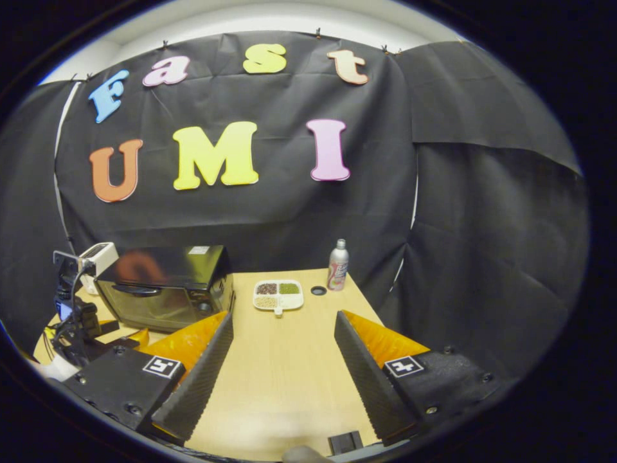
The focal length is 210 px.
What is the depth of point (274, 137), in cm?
68.9
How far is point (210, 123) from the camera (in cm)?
64.1
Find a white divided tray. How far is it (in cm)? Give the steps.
Pixel: (275, 301)
Edge pixels: (253, 298), (303, 298)
Size in pixels = 303 - 253 = 50 px
True size ~ 15.7 cm
Depth = focal length * true size / size in pixels = 210 * 15.7 / 50 = 65.9 cm
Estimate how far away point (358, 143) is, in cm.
71.2
